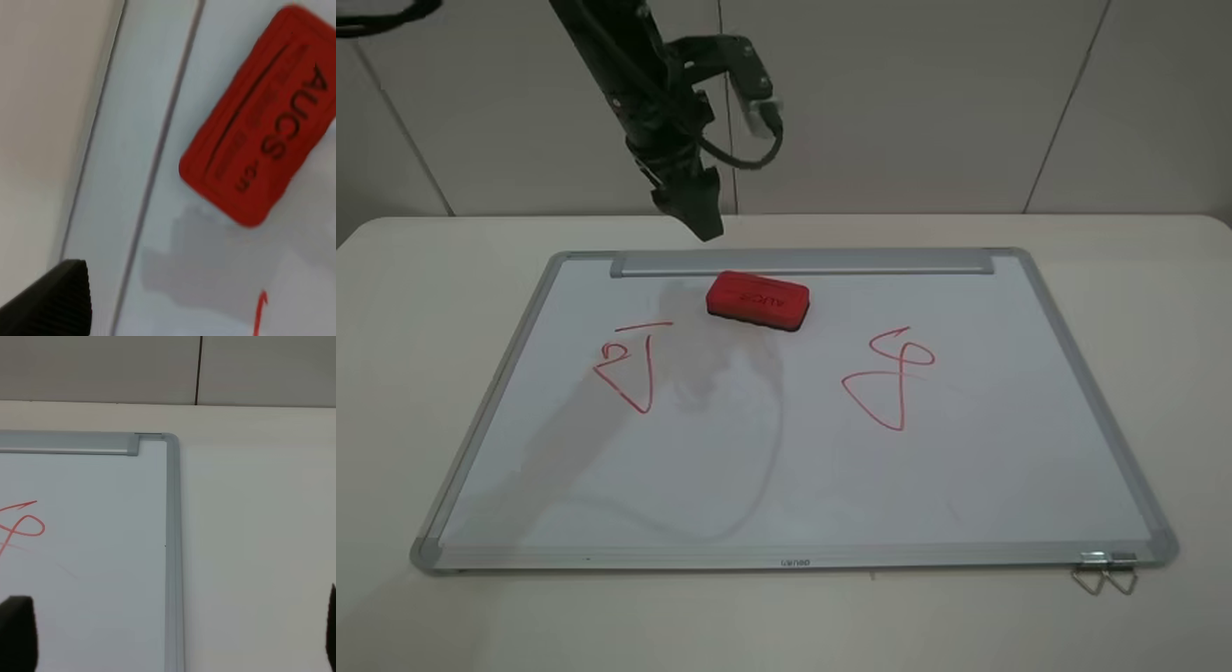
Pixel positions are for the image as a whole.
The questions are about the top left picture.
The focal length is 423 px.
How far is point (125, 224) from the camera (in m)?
0.251
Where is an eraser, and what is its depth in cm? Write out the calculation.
Location: (276, 115)
Endpoints: (210, 201), (332, 28)
Span in the image = √((332 − 210)² + (201 − 28)²) = 212 px
Physical span ≈ 10.6 cm
Depth = focal length × physical span / span in the image = 423 × 10.6 / 212 = 21.2 cm
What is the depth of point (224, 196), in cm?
22.4
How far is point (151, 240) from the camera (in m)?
0.250
